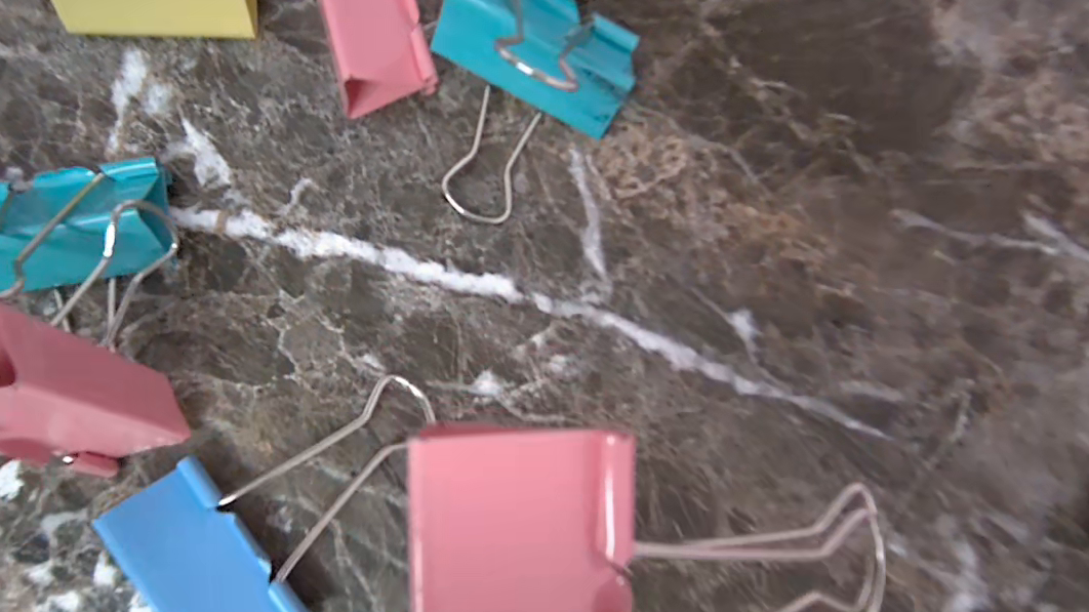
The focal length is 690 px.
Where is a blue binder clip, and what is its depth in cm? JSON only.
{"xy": [55, 245], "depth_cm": 16.8}
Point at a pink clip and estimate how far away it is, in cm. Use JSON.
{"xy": [384, 60], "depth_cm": 17.8}
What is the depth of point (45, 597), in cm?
17.6
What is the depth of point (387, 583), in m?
0.180
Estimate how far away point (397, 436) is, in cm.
18.3
